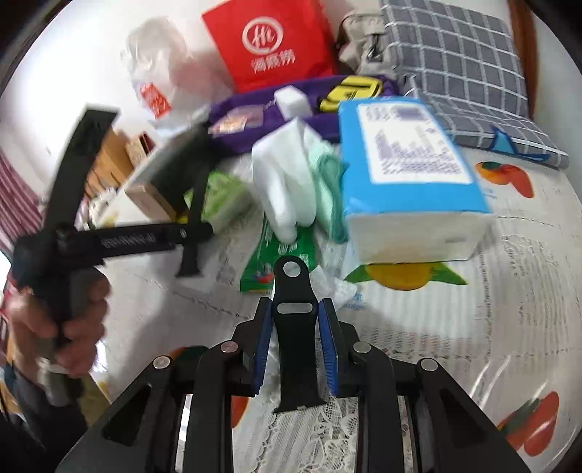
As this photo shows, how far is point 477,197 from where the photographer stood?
0.092m

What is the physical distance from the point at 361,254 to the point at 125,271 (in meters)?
0.278

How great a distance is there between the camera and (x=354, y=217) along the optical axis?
0.367 feet

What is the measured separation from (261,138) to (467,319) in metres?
0.286

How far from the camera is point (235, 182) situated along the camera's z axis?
8.30 inches

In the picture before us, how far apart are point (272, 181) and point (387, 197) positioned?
3.27 inches

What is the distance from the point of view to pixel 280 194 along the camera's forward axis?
15.1 cm

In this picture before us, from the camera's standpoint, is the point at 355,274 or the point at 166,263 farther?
the point at 166,263

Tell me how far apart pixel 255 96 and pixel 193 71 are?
0.562ft

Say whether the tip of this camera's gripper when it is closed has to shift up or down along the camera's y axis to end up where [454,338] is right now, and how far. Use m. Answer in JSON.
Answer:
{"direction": "down", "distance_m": 0.020}

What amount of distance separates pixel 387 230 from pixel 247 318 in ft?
0.362

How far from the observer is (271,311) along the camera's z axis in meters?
0.112

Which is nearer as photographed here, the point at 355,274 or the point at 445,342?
the point at 445,342

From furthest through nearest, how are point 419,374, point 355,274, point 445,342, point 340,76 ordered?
1. point 340,76
2. point 355,274
3. point 445,342
4. point 419,374

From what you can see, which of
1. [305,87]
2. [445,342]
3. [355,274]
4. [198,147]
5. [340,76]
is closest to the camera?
[445,342]

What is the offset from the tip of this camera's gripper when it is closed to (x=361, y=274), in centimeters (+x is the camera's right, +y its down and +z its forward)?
(4.4, -1.8, 1.9)

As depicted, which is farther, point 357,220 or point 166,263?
point 166,263

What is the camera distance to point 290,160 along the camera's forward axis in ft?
0.544

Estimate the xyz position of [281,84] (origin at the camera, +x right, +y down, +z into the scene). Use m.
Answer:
(-0.031, -0.346, 0.383)

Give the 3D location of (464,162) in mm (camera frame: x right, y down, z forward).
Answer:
(109, -55, 107)

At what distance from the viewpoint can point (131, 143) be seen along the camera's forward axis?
701mm

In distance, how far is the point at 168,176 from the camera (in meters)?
0.224

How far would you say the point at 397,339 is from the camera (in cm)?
11.8

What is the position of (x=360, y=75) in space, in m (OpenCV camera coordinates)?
(0.126, -0.335, 0.328)

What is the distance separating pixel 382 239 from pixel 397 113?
0.118 meters

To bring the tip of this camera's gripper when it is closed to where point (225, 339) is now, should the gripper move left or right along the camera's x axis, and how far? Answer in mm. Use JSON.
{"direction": "left", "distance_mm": 53}

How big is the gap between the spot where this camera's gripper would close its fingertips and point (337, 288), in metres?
0.033
